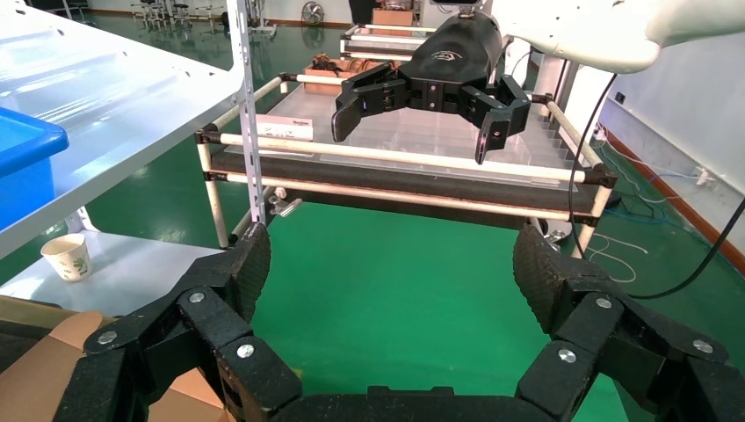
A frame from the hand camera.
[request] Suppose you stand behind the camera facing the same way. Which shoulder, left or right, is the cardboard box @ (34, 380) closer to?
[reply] Left
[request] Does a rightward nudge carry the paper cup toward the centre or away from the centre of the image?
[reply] Toward the centre
